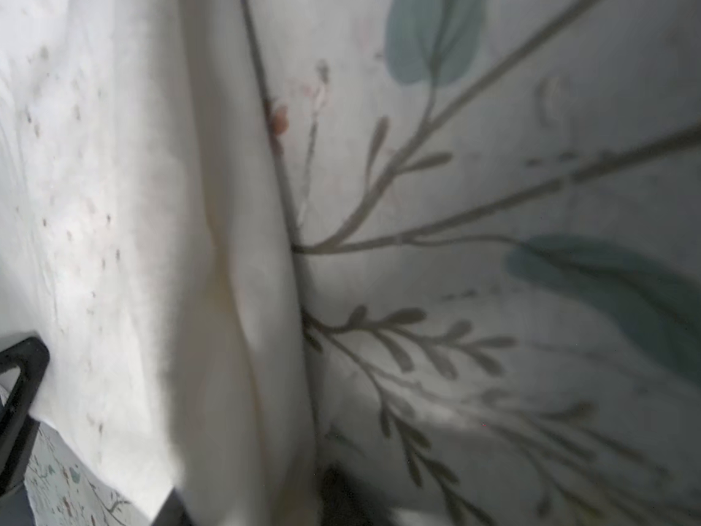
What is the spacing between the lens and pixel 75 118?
0.10 metres

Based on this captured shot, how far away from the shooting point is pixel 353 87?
7.0 centimetres

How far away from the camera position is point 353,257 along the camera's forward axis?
79 millimetres

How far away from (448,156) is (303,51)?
3.2 cm

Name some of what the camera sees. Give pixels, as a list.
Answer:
- tee (243,410)

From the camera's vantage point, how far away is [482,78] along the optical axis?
0.197 ft

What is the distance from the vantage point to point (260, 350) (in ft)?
0.26

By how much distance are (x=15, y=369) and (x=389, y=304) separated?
226 millimetres

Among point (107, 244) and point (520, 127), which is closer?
point (520, 127)

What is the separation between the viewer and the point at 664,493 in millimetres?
60

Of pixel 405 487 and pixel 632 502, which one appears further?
pixel 405 487

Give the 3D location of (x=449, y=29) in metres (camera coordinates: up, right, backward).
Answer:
(0.030, 0.013, -0.061)

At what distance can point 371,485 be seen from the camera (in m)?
0.09

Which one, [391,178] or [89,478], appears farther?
[89,478]

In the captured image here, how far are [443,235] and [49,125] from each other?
11.9cm

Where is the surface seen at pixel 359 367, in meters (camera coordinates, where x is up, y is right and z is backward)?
(-0.019, 0.001, -0.084)

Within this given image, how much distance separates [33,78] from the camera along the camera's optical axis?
0.11 meters
